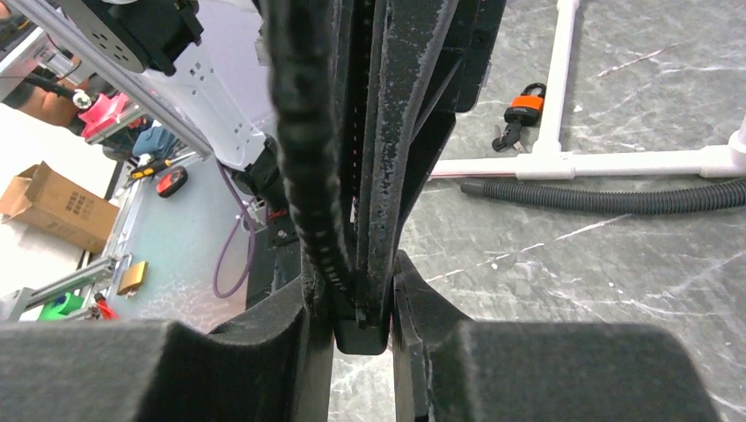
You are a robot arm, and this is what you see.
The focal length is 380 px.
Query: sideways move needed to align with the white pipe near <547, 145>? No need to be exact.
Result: Looks like 9 in right.
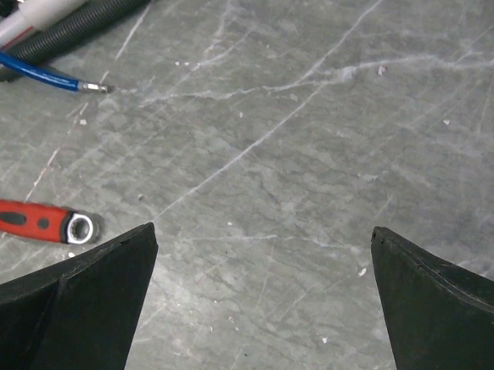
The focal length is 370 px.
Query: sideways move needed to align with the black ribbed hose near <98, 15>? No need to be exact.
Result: Looks like 7 in left.
